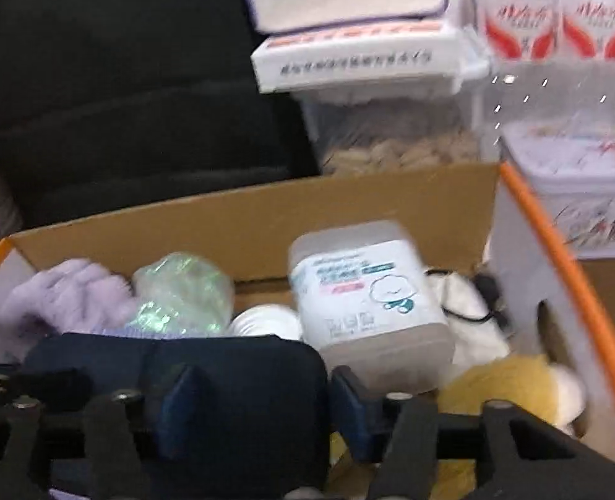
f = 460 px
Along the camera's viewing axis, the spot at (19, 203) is 343 millimeters out.
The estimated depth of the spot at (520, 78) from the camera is 277 millimeters.
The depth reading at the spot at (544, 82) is 276 millimeters.
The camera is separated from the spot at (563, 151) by 250 millimeters.
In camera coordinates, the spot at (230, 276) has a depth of 273 millimeters.
